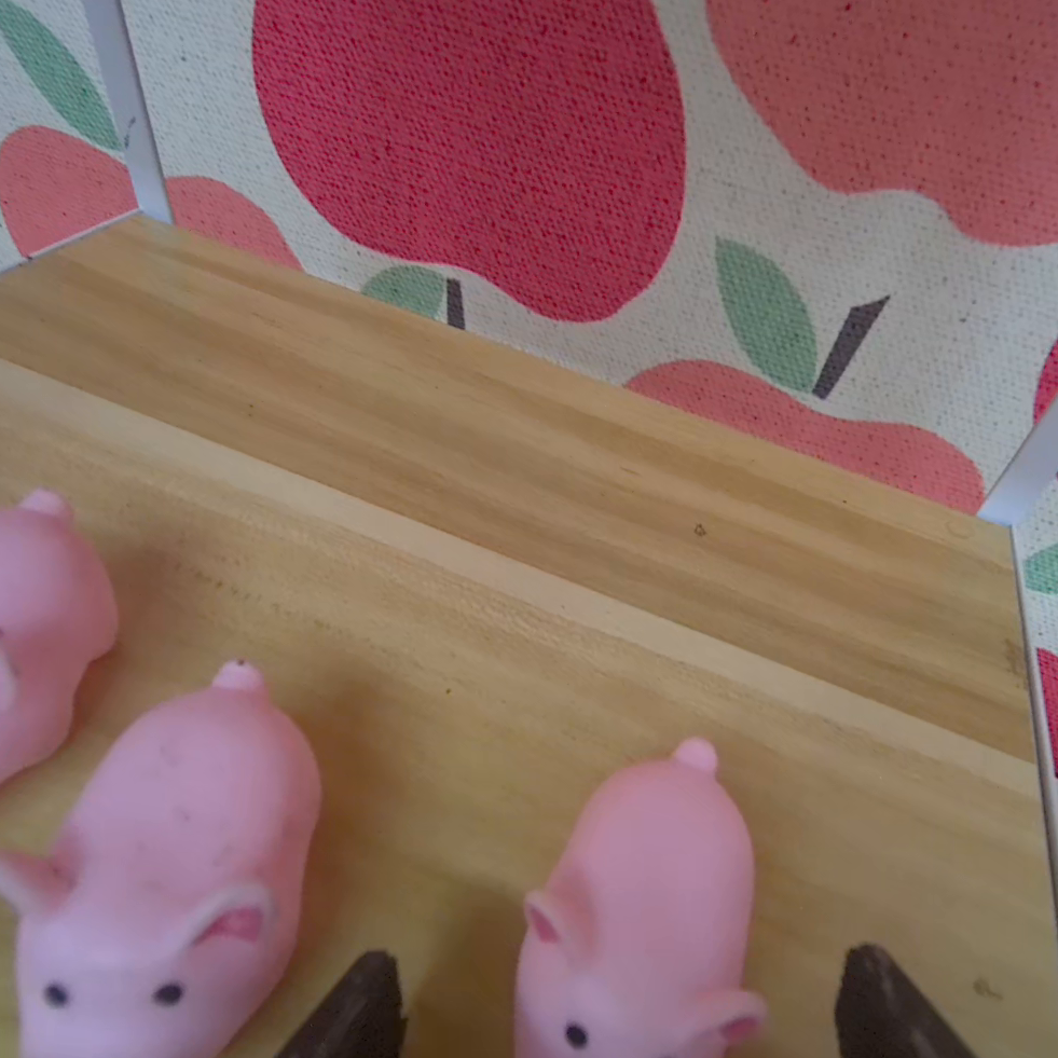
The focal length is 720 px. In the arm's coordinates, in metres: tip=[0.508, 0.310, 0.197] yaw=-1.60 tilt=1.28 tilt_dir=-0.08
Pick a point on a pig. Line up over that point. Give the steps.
Pig: pixel (640, 853)
Where the gripper would land: (610, 986)
Offset right in the image ≈ 0.003 m
Offset up in the image ≈ 0.013 m
Image right, in the arm's axes = (cos(yaw), sin(yaw)) = (cos(-1.60), sin(-1.60)) = (-0.029, -1.000)
Image up, in the arm's axes = (-sin(yaw), cos(yaw)) = (1.000, -0.029)
Move = offset right × image right + offset up × image up = 0.003 × (-0.029, -1.000) + 0.013 × (1.000, -0.029) = (0.013, -0.003) m
New position = tip + move = (0.508, 0.310) + (0.013, -0.003) = (0.521, 0.307) m
Distance to move = √(0.013² + (-0.003)²) = 0.013 m
Already lined up (within 0.02 m)? 0.013 < 0.02, so yes
